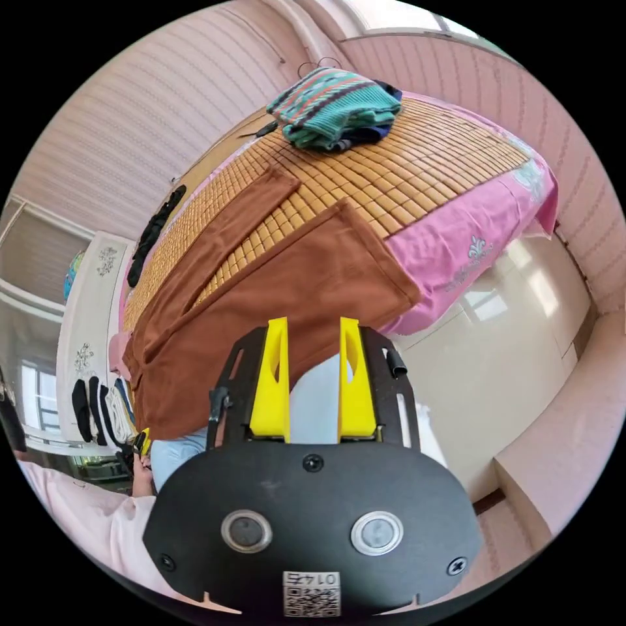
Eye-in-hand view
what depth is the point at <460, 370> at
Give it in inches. It's 20.6 inches away.
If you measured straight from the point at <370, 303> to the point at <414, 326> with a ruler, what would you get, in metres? 0.140 metres
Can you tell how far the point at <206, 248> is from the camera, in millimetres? I'd estimate 449 millimetres.
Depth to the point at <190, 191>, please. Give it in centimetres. Its depth is about 73.7 centimetres.
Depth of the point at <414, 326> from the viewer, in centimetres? Depth: 30.6 centimetres.
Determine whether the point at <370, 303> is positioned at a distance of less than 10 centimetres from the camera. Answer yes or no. no
